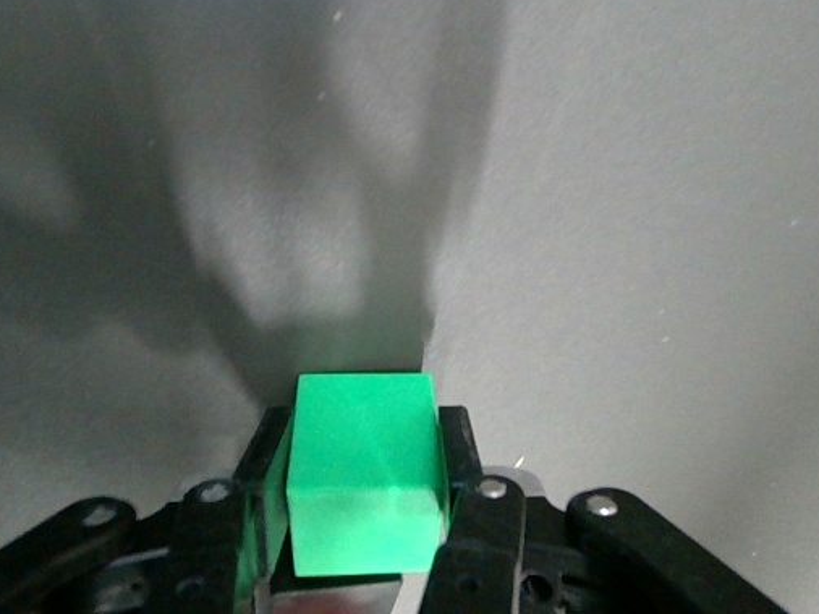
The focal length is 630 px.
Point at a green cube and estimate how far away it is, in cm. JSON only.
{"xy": [366, 470], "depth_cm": 13.6}
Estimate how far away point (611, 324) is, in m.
0.179
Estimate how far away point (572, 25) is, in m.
0.126
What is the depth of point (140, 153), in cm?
12.1
